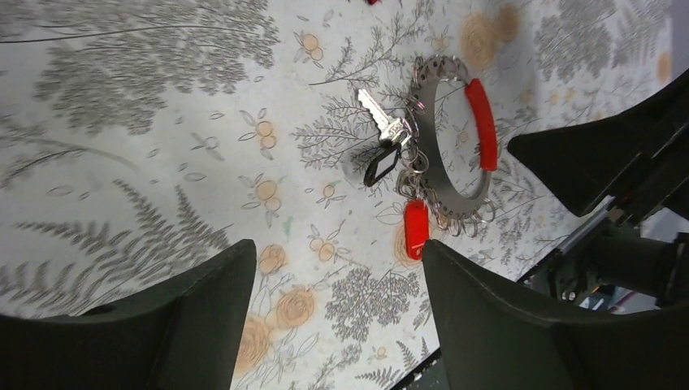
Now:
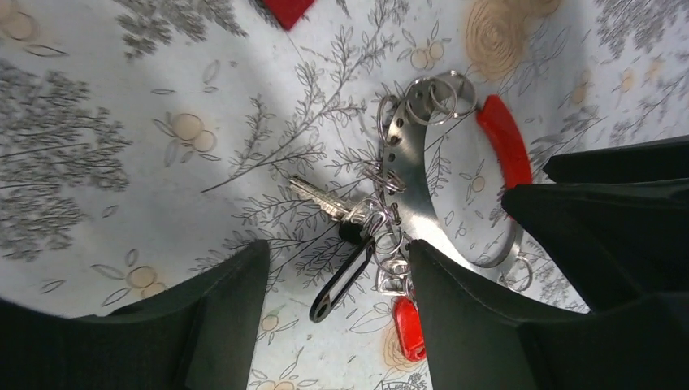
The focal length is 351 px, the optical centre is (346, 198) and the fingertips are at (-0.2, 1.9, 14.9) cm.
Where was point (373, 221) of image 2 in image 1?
[402, 135]
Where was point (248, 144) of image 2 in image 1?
[339, 63]
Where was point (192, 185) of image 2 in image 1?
[305, 78]
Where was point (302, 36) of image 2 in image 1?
[377, 11]
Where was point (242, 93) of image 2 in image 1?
[341, 33]
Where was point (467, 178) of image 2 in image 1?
[457, 130]
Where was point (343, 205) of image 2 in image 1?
[384, 121]
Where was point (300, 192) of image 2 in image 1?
[364, 101]
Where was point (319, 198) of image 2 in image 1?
[375, 107]
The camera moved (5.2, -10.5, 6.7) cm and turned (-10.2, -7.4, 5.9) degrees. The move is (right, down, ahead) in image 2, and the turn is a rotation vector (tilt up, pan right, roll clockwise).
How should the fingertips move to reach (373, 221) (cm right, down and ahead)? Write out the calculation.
Match in image 1: (402, 135)
Lens distortion: small
Corrected for the turn = (402, 135) rotated by (10.2, 7.4, -5.9) degrees = (443, 56)
Shift in y = 56 - 221 = -165 px
Pixels from centre = 56 - 198 = -142 px
Depth = (focal length * move down - pixels from centre * move ahead) / shift = (351 * (-10.5) - (-142) * 6.7) / (-165) = (-3685.5 - (-951.4)) / (-165) = -2734.1 / (-165) = 16.6 cm
Right of the camera = (x - centre x) * depth / focal length = (373 - 346) * 16.6 / 351 = 1.3 cm
Down from the camera = (y - centre y) * depth / focal length = (221 - 198) * 16.6 / 351 = 1.1 cm
Offset = (right, down, depth) - fingertips = (1.3, 1.1, 16.6) - (-0.2, 1.9, 14.9) = (1.5, -0.8, 1.7) cm
Would closing now pinch that exact spot? no
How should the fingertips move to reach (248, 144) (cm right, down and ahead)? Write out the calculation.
Match in image 1: (339, 63)
Lens distortion: small
Corrected for the turn = (339, 63) rotated by (10.2, 7.4, -5.9) degrees = (367, -16)
Shift in y = -16 - 144 = -160 px
Pixels from centre = -16 - 198 = -214 px
Depth = (focal length * move down - pixels from centre * move ahead) / shift = (351 * (-10.5) - (-214) * 6.7) / (-160) = (-3685.5 - (-1433.8)) / (-160) = -2251.7 / (-160) = 14.1 cm
Right of the camera = (x - centre x) * depth / focal length = (248 - 346) * 14.1 / 351 = -3.9 cm
Down from the camera = (y - centre y) * depth / focal length = (144 - 198) * 14.1 / 351 = -2.2 cm
Offset = (right, down, depth) - fingertips = (-3.9, -2.2, 14.1) - (-0.2, 1.9, 14.9) = (-3.7, -4.1, -0.8) cm
Would closing now pinch that exact spot? no
